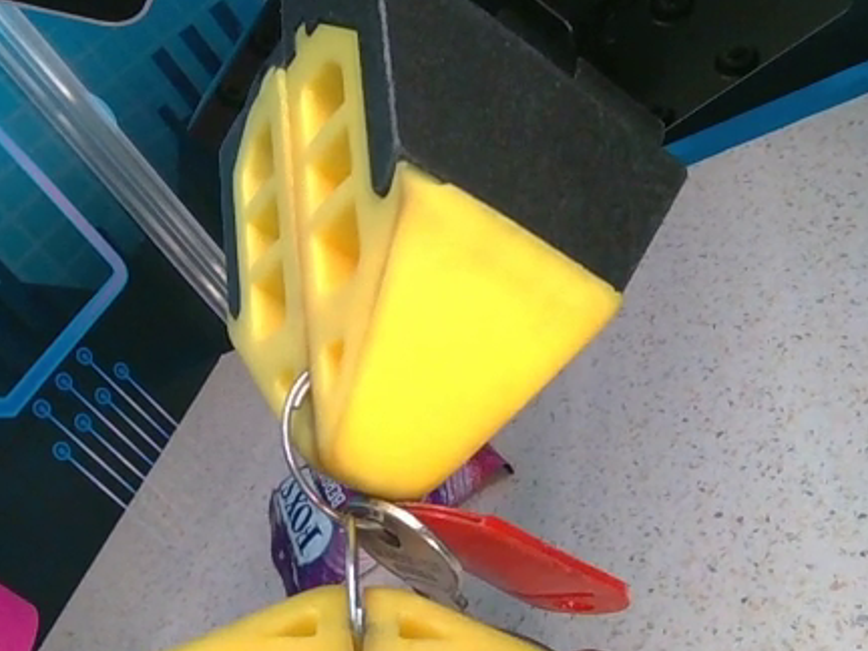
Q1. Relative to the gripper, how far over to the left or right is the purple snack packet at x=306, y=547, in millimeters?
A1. Left by 34 mm.

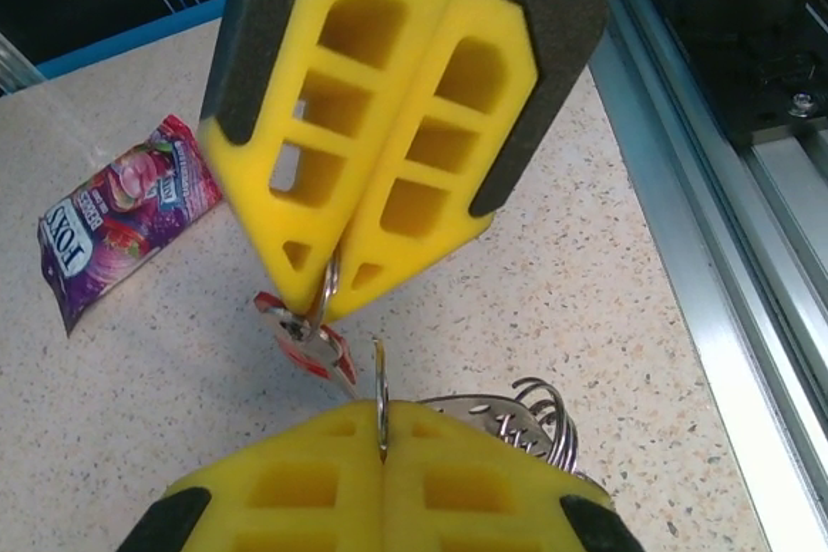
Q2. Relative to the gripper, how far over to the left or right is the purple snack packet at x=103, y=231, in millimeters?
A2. Left by 212 mm.

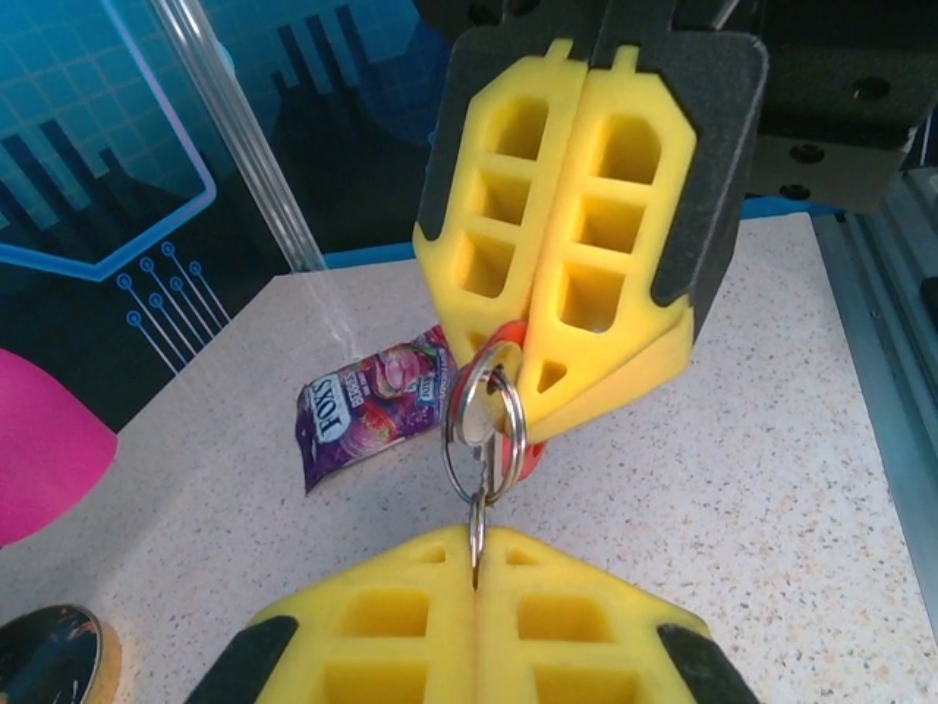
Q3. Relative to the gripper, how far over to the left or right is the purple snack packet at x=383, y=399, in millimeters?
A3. Left by 80 mm.

